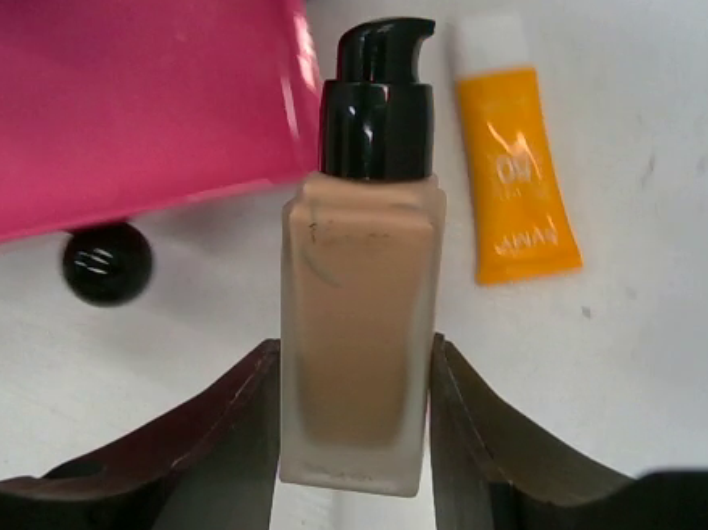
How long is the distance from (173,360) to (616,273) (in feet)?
0.68

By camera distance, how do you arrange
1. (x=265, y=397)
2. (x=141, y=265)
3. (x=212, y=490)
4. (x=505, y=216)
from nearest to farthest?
(x=212, y=490) → (x=265, y=397) → (x=141, y=265) → (x=505, y=216)

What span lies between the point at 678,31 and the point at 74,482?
0.30m

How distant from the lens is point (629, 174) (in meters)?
0.28

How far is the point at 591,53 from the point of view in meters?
0.28

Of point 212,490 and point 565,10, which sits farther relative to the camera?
point 565,10

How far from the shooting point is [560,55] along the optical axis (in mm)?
285

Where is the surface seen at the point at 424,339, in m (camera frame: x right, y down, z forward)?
(0.016, 0.016, 0.138)

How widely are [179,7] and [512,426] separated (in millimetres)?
201

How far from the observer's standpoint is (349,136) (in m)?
0.13

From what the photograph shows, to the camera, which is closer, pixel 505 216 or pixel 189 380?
pixel 505 216

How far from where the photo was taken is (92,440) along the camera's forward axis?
30.2cm

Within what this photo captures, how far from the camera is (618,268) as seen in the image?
0.914ft

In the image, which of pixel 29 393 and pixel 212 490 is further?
pixel 29 393

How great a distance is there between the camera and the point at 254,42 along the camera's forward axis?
0.23m

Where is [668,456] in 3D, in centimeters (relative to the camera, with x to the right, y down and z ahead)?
(14.1, 8.6, 27.2)

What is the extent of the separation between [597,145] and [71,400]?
0.895ft

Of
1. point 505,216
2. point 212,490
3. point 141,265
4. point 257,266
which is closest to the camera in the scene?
point 212,490

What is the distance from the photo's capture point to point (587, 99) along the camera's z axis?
11.15 inches

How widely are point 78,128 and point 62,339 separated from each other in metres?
0.12

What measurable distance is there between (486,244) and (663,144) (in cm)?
9.3

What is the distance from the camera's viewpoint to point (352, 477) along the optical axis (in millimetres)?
149

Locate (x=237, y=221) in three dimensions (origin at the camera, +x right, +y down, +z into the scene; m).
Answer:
(-0.054, -0.020, 0.299)
